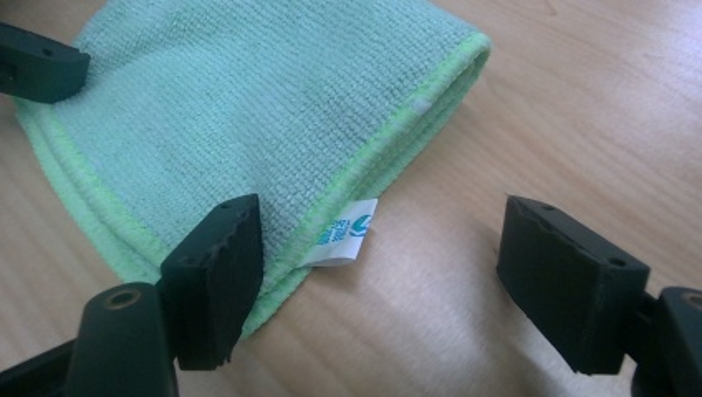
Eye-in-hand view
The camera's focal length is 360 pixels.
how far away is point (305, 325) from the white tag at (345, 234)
28 mm
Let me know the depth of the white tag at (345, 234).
108 mm
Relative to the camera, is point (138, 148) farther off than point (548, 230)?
Yes
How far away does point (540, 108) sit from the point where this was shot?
130 mm
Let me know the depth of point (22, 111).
137 mm
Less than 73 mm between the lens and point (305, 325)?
No
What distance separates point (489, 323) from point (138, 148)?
115 mm
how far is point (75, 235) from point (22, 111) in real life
62 mm
